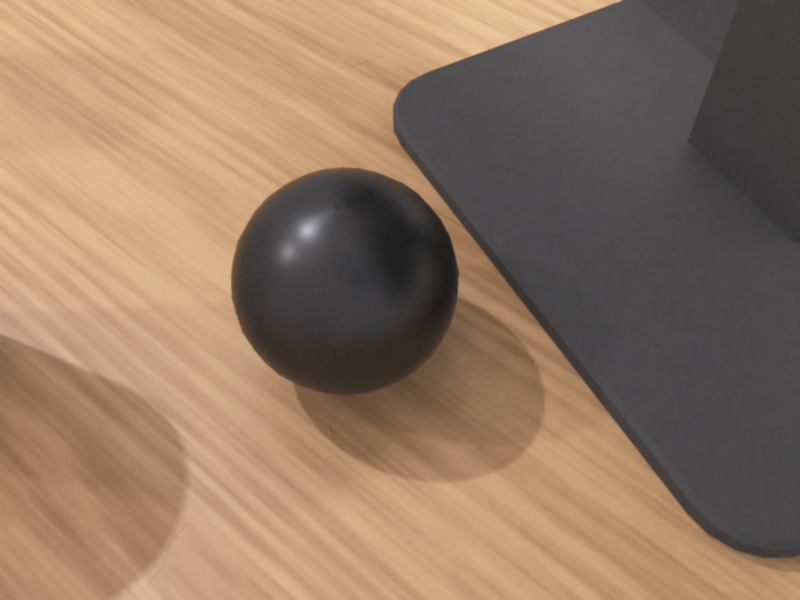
[request] Determine the distance from the spot at pixel (132, 281) to the ball seen at (344, 281). Roughly is fine.
[reply] 0.11 meters
[request] What's the depth to the spot at pixel (184, 558)? Roughly is fine.
[reply] 0.24 meters
[request] Report the depth value at the spot at pixel (52, 11). Roughly is fine.
[reply] 0.39 meters
[request] What's the depth to the ball seen at (344, 281)? Roughly is fine.
[reply] 0.23 meters
[request] How far does the camera sit from the spot at pixel (132, 281)? Roughly is fine.
[reply] 0.30 meters
[request] From where this photo was taken, how far away is the spot at pixel (700, 87)? Roughly is fine.
[reply] 0.34 meters
